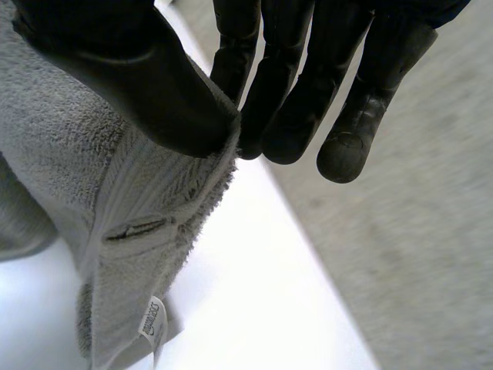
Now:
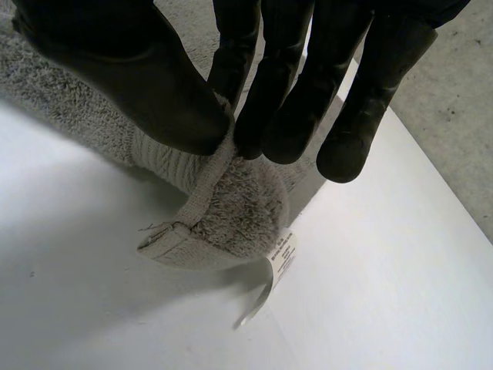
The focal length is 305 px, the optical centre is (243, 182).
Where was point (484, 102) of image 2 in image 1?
[336, 198]
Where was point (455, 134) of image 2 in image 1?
[320, 218]
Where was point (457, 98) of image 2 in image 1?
[321, 192]
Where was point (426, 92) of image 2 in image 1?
[302, 184]
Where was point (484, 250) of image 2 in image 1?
[331, 307]
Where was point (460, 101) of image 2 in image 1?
[323, 195]
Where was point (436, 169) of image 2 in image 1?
[308, 242]
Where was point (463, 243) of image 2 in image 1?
[311, 305]
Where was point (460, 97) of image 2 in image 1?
[323, 192]
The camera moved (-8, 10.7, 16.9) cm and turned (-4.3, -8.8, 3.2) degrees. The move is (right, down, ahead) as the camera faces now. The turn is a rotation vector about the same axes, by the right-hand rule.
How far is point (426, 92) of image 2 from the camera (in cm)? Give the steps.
Match in image 1: (302, 184)
Lens distortion: small
With the camera's turn undone = (302, 184) rotated by (4.3, 8.8, -3.2) degrees = (352, 156)
Parallax in x = 352 - 426 = -74 px
Pixels from centre = 352 - 243 = 109 px
Depth = (focal length * move right - pixels from centre * move ahead) / parallax = (305 * (-8) - 109 * 16.9) / (-74) = (-2440 - 1842.1) / (-74) = -4282.1 / (-74) = 57.9 cm
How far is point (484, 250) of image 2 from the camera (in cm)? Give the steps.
Match in image 1: (331, 307)
Lens distortion: small
With the camera's turn undone = (331, 307) rotated by (4.3, 8.8, -3.2) degrees = (388, 281)
Parallax in x = 388 - 484 = -96 px
Pixels from centre = 388 - 243 = 145 px
Depth = (focal length * move right - pixels from centre * move ahead) / parallax = (305 * (-8) - 145 * 16.9) / (-96) = (-2440 - 2450.5) / (-96) = -4890.5 / (-96) = 50.9 cm
